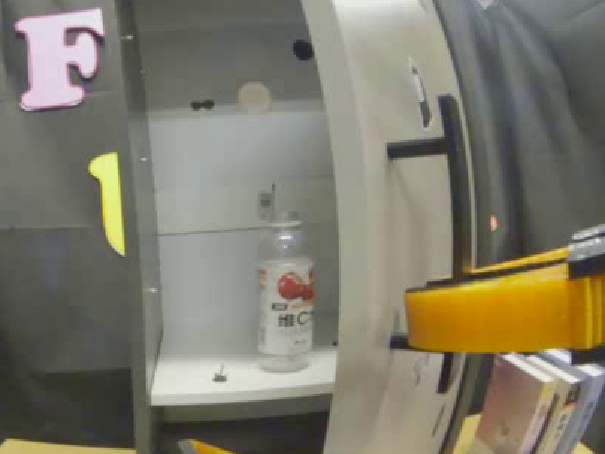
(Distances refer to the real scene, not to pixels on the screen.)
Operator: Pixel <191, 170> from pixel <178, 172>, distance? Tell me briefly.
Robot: About 2.2 cm.
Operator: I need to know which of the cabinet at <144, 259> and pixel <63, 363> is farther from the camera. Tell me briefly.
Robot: That's pixel <63, 363>.
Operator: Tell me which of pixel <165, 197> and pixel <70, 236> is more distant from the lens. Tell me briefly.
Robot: Pixel <70, 236> is the farther one.
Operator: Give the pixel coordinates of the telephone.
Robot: The camera can't see the telephone from here.
